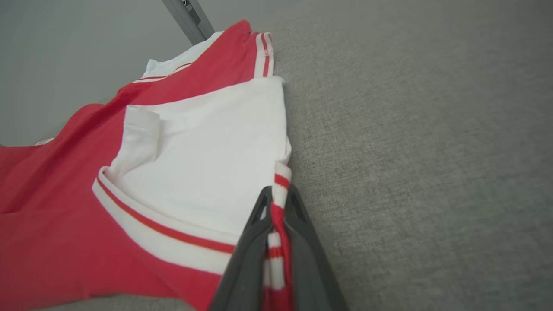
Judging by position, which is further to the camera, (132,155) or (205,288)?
(132,155)

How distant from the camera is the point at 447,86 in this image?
0.352 ft

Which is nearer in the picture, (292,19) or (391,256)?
(391,256)

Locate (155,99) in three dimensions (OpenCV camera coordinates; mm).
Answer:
(-113, -69, 199)

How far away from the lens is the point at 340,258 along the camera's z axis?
84mm

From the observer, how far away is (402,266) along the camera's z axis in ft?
0.251

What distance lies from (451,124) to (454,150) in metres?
0.015

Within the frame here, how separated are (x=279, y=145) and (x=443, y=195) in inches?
2.97

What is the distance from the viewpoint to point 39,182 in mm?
201

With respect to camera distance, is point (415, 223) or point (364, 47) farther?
point (364, 47)

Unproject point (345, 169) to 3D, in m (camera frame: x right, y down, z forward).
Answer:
(0.033, -0.001, 0.102)

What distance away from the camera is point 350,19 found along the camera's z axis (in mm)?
172

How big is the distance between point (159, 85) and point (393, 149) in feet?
0.731

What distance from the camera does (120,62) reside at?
1.916 ft

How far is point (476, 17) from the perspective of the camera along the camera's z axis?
0.415 ft

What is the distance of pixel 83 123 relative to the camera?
0.218 meters

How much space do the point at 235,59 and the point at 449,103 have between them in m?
0.162

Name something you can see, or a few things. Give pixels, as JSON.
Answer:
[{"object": "red-and-white striped cuff", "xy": [281, 177]}]
